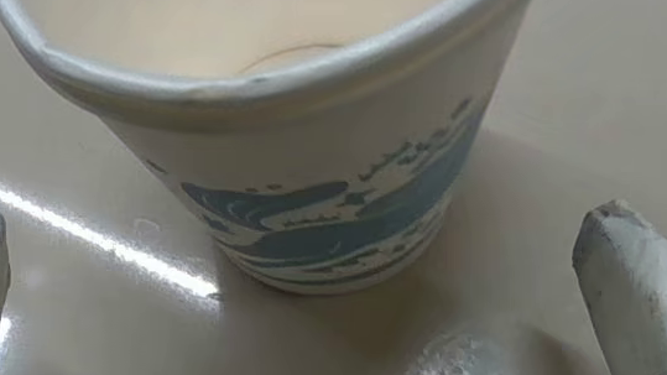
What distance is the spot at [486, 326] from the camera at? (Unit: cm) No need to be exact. ~15 cm
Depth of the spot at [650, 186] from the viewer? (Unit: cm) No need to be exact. ~17 cm
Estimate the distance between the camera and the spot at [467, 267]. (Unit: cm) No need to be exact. ~16 cm
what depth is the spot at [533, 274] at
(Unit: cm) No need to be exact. ~16 cm
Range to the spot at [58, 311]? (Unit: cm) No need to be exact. ~16 cm
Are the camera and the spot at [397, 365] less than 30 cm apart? Yes
